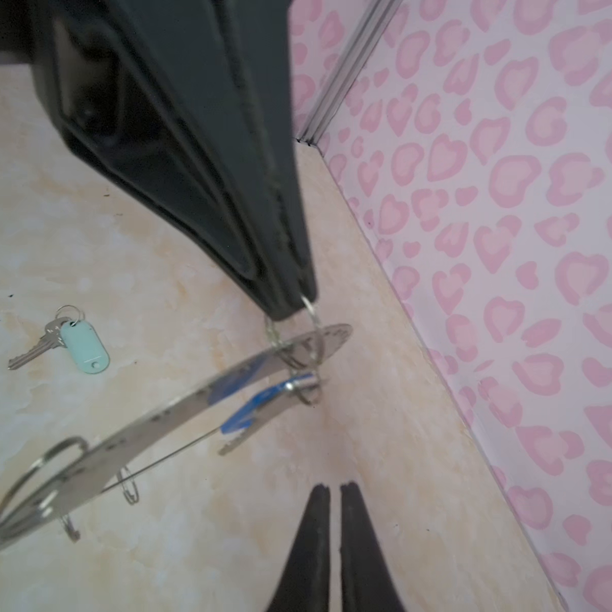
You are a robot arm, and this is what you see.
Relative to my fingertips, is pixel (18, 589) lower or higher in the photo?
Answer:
In the photo, pixel (18, 589) appears lower than the fingertips.
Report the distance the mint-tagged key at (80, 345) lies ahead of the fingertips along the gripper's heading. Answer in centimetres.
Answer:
That'd be 17.8 centimetres.
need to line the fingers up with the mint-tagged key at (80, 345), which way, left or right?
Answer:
Should be left.
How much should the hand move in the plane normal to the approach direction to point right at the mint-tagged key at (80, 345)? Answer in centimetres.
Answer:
You'd move 21.3 centimetres left and 6.5 centimetres down.
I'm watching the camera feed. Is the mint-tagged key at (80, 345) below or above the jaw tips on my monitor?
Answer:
In the image, the mint-tagged key at (80, 345) is above the jaw tips.
